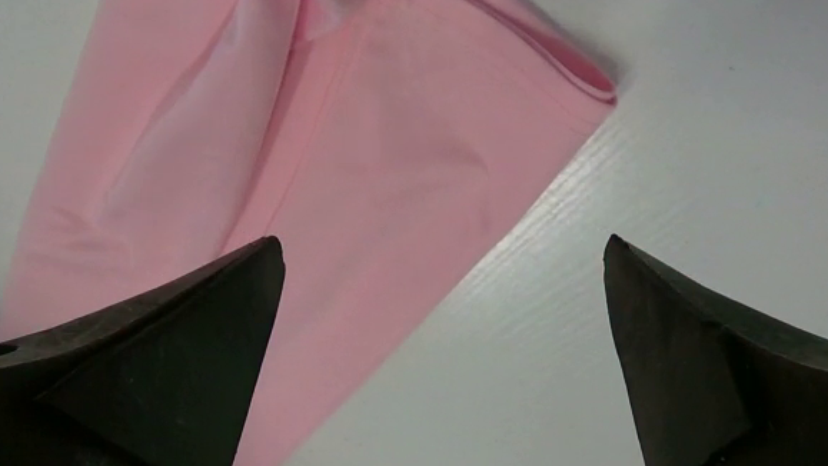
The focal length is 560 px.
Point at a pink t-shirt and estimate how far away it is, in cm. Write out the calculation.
Position in the image: (308, 72)
Opposite edges: (94, 24), (426, 314)
Apparent size = sqrt((426 - 94)^2 + (314 - 24)^2) = 441 px
Real size: about 22.5 cm
Depth = focal length * real size / apparent size = 560 * 22.5 / 441 = 28.6 cm
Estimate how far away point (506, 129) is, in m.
0.254
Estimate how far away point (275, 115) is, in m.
0.275
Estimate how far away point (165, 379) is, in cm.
9.2
